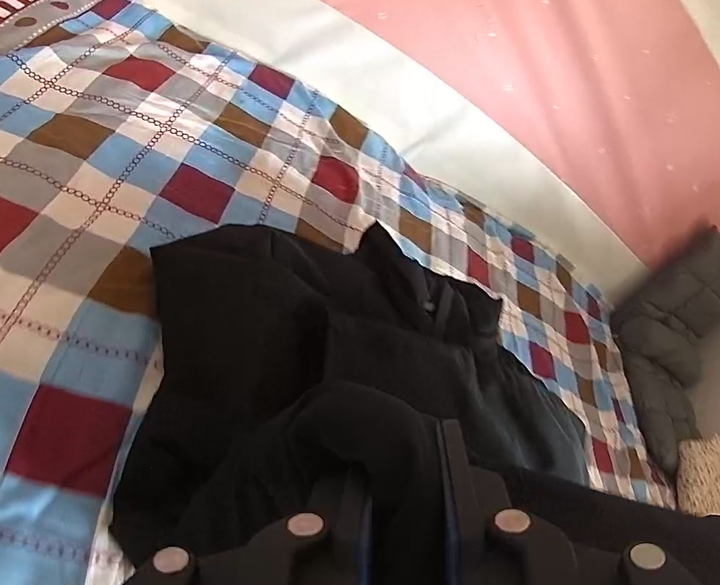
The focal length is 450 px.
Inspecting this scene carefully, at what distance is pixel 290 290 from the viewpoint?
34.6 cm

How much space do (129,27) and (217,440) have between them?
0.578 metres

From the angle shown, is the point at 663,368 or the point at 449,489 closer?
the point at 449,489

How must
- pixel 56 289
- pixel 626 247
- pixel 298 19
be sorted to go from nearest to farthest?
1. pixel 56 289
2. pixel 298 19
3. pixel 626 247

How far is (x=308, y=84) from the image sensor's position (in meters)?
0.698

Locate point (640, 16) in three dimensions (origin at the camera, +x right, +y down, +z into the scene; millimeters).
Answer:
(479, -509, 562)

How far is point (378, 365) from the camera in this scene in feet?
1.104

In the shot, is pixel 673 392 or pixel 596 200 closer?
pixel 596 200

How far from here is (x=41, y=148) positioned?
1.088 ft

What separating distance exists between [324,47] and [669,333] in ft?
3.530

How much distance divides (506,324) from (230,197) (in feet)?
1.620

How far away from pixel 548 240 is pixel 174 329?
875 millimetres

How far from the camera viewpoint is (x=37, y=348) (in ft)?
0.821

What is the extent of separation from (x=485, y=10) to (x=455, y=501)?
29.53 inches

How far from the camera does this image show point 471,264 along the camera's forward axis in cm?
75.9

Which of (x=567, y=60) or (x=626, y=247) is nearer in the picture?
(x=567, y=60)

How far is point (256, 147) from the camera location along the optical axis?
541 mm

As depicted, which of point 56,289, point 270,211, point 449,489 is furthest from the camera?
point 270,211

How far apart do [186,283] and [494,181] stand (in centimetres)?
69.4

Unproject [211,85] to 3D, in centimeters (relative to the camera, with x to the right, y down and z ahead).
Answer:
(-20.7, -28.2, 53.7)

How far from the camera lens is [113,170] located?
38.7 cm

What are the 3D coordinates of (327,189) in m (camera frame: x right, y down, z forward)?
(-0.047, -0.141, 0.601)

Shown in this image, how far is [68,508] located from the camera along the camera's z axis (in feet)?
0.672
